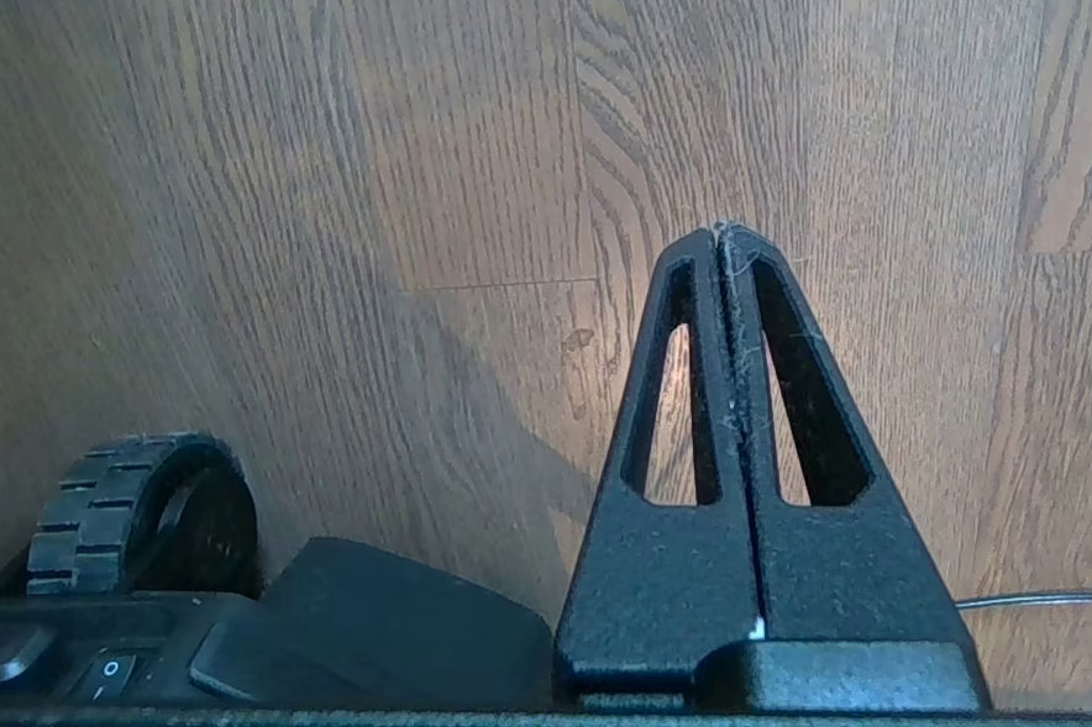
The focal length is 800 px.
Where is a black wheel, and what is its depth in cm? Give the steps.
Location: (148, 515)
Edges: (44, 513), (255, 514)
Span in pixels = sqrt((255 - 44)**2 + (514 - 513)**2) = 211 px
True span ~ 12.0 cm
Distance from the camera = focal length * true span / span in pixels = 800 * 12.0 / 211 = 45.5 cm
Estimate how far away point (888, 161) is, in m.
0.444
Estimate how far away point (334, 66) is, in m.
0.431
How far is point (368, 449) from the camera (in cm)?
53.3
